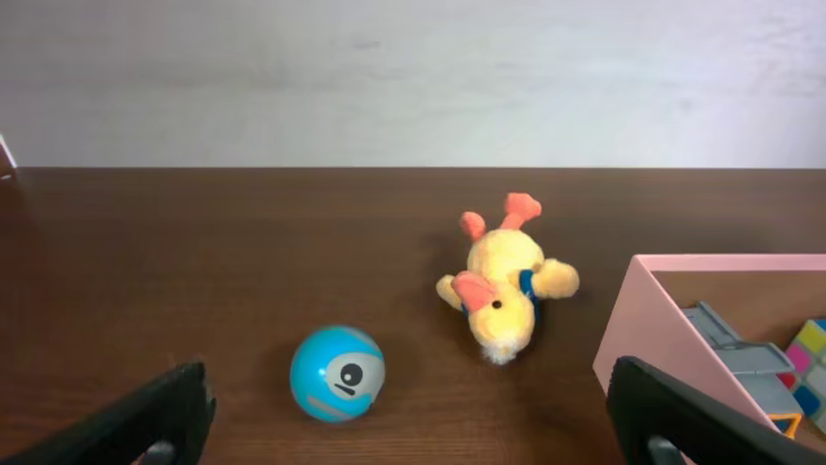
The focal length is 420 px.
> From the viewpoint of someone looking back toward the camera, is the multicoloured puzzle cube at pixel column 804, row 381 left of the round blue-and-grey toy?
yes
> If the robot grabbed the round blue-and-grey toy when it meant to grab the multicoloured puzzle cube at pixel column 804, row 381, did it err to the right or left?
left
